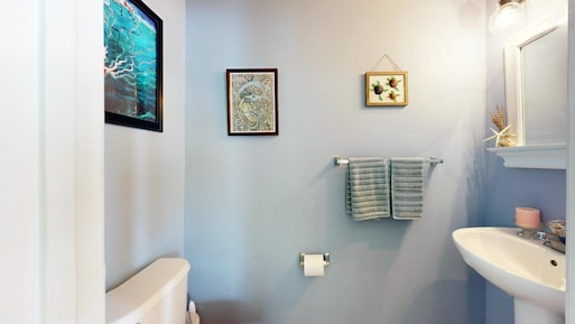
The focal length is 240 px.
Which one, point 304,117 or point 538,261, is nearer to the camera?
point 538,261

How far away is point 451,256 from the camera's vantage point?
4.61 ft

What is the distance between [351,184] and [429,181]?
1.71ft

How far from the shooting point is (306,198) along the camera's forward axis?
1.52m

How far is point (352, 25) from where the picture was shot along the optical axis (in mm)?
1443

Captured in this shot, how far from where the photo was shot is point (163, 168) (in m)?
1.36

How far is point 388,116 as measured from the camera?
4.74 ft

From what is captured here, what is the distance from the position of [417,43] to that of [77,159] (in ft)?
5.58

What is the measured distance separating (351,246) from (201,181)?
1.05 m

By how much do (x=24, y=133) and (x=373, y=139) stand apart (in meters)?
1.44

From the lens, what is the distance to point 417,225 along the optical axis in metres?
1.44

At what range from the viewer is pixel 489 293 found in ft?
4.46

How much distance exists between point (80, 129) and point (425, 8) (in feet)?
5.90

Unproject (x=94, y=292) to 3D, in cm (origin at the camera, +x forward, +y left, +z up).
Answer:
(45, 33, -23)

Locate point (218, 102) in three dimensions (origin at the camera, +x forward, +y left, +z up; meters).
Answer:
(1.55, 0.43, 0.38)

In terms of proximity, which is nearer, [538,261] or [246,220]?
[538,261]

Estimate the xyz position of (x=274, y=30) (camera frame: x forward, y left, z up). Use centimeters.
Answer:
(149, 7, 83)

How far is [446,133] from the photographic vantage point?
1.40 m

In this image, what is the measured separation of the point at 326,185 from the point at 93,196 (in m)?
1.21

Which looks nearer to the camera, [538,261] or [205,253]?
[538,261]

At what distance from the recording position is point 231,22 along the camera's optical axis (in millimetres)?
1515
